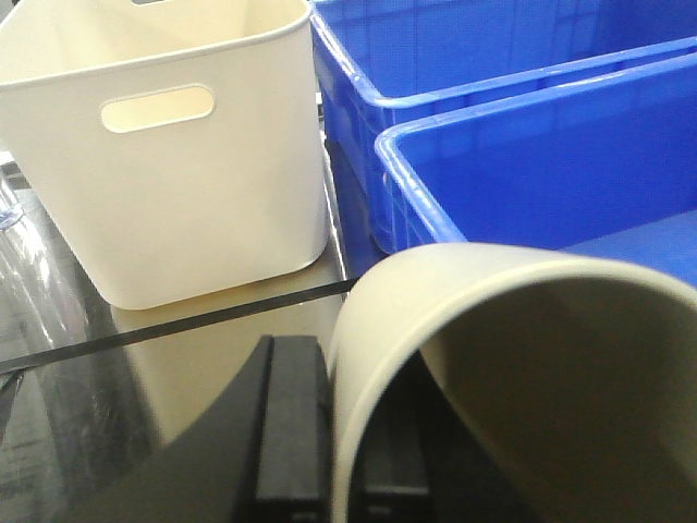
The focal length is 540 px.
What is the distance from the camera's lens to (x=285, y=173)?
0.437 m

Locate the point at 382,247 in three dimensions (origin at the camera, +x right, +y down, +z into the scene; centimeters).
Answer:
(4.4, 1.2, 52.6)

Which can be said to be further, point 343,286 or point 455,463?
point 343,286

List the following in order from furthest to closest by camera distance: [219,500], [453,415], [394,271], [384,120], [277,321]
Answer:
[277,321], [384,120], [394,271], [453,415], [219,500]

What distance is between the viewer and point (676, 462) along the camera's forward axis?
0.111m

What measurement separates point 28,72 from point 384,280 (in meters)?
0.486

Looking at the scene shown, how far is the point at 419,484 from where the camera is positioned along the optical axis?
0.073m

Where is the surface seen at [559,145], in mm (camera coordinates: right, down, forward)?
(169, -69, 416)

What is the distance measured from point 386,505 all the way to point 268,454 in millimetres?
18

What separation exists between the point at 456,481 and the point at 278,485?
0.024 m

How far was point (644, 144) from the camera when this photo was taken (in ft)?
1.444

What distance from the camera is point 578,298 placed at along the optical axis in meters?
0.124

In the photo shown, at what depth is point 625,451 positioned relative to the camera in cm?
12.1

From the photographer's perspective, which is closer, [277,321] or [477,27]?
[277,321]

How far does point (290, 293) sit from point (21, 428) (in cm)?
23.4

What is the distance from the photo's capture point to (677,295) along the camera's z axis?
91 mm

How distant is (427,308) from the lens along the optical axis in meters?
0.084

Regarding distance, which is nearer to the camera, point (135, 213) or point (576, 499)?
point (576, 499)

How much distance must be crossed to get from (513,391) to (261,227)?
334mm

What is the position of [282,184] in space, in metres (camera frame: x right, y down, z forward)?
(-0.045, -0.042, 0.443)

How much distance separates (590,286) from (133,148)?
346 millimetres

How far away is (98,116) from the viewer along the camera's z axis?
37.0 cm

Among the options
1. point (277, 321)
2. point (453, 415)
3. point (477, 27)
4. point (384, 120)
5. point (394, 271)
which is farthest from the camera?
point (477, 27)
